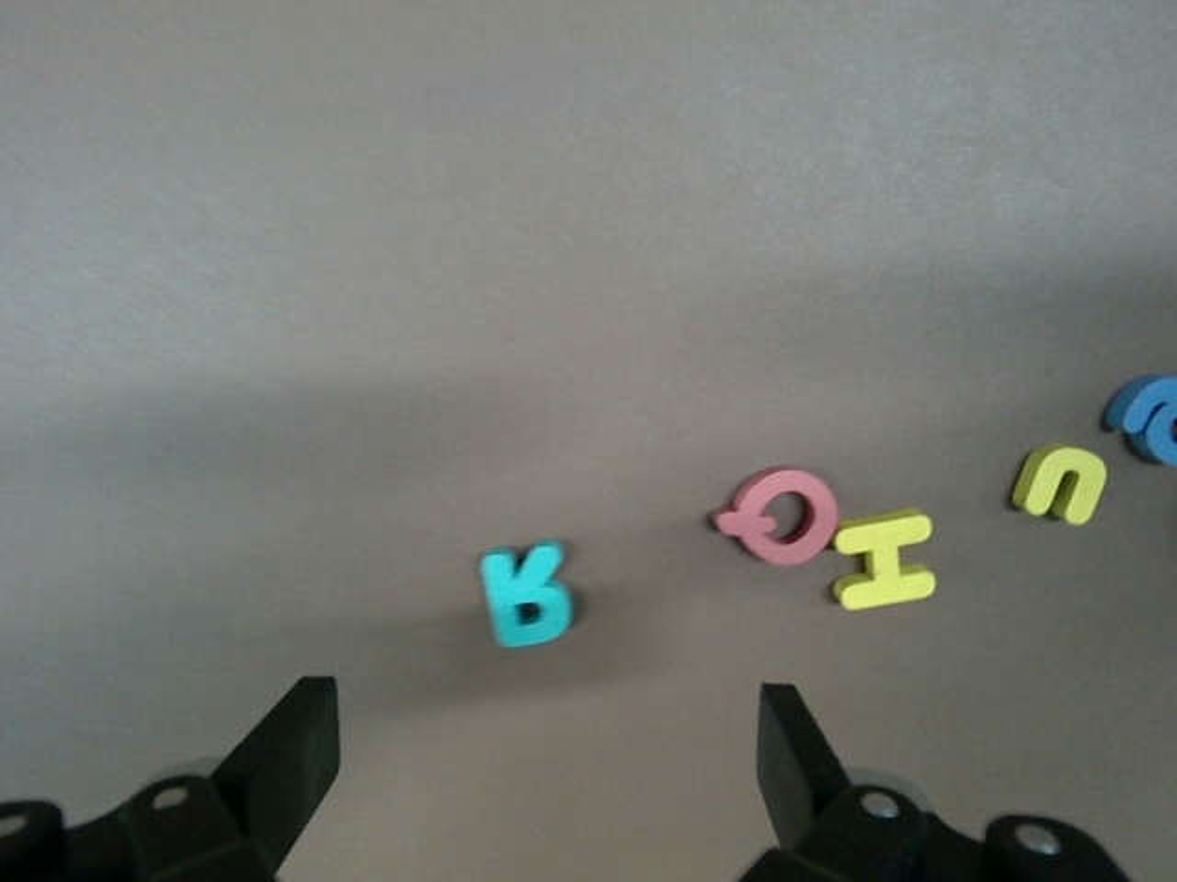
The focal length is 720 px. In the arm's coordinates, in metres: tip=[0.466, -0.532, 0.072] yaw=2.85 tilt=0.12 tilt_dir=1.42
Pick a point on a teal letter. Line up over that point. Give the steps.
Teal letter: pixel (528, 594)
Spot straight below the gripper: (559, 593)
Gap right in the image ~ -0.010 m
Gap up in the image ~ -0.001 m
Image right, in the arm's axes = (cos(yaw), sin(yaw)) = (cos(2.85), sin(2.85)) = (-0.958, 0.287)
Image up, in the arm's axes = (-sin(yaw), cos(yaw)) = (-0.287, -0.958)
Move = gap right * image right + gap up * image up = -0.010 * (-0.958, 0.287) + (-0.001) * (-0.287, -0.958) = (0.010, -0.002) m
New position = tip + move = (0.466, -0.532) + (0.010, -0.002) = (0.476, -0.534) m
Length of the move = sqrt(0.010**2 + (-0.002)**2) = 0.010 m
Lined up before the move (within 0.02 m)? 0.010 < 0.02, so yes
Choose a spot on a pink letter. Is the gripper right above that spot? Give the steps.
Pink letter: pixel (780, 517)
Spot straight below the gripper: (559, 593)
Gap right in the image ~ 0.075 m
Gap up in the image ~ 0.021 m
Image right, in the arm's axes = (cos(yaw), sin(yaw)) = (cos(2.85), sin(2.85)) = (-0.958, 0.287)
Image up, in the arm's axes = (-sin(yaw), cos(yaw)) = (-0.287, -0.958)
Move = gap right * image right + gap up * image up = 0.075 * (-0.958, 0.287) + 0.021 * (-0.287, -0.958) = (-0.078, 0.001) m
New position = tip + move = (0.466, -0.532) + (-0.078, 0.001) = (0.388, -0.531) m
Length of the move = sqrt((-0.078)**2 + 0.001**2) = 0.078 m
Lined up (within 0.02 m)? 0.078 >= 0.02, so no
